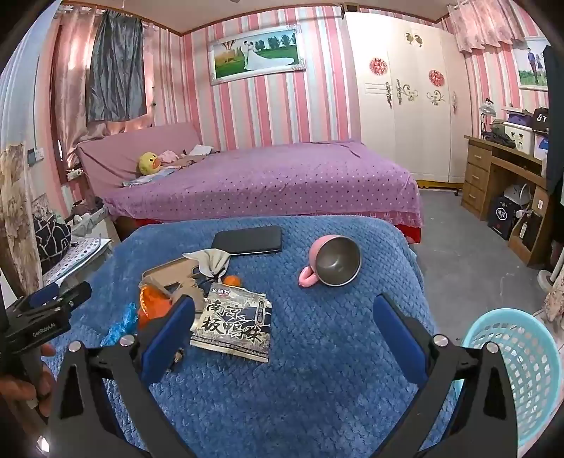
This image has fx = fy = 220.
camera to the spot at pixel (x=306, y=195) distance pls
About 1.04 m.
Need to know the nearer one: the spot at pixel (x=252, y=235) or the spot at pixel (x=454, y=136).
The spot at pixel (x=252, y=235).
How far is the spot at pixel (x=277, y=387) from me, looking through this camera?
About 0.20 m.
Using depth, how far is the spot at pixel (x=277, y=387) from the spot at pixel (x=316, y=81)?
About 3.04 m.
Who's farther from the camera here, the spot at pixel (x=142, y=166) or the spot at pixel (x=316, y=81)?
The spot at pixel (x=316, y=81).
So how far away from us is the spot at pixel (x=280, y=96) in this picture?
About 2.48 m.
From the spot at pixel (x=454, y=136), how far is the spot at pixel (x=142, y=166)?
About 3.41 m.
